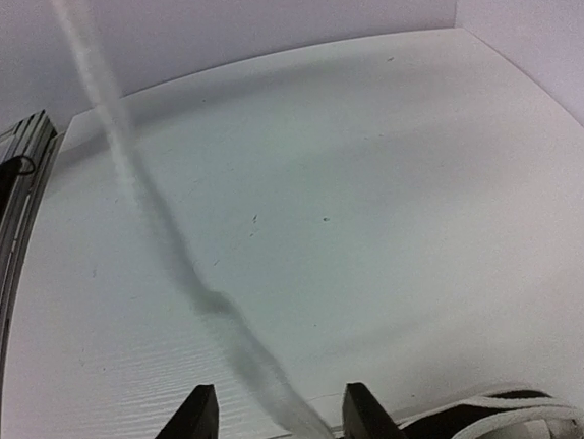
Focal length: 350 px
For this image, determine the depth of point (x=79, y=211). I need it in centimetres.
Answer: 34.8 centimetres or so.
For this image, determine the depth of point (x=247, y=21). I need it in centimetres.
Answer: 46.9 centimetres or so.
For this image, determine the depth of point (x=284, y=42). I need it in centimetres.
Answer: 51.0 centimetres or so.
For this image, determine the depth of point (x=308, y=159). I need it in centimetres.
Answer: 34.8 centimetres or so.
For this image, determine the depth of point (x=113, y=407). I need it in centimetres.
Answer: 21.3 centimetres or so.
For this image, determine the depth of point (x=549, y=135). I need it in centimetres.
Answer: 33.1 centimetres or so.
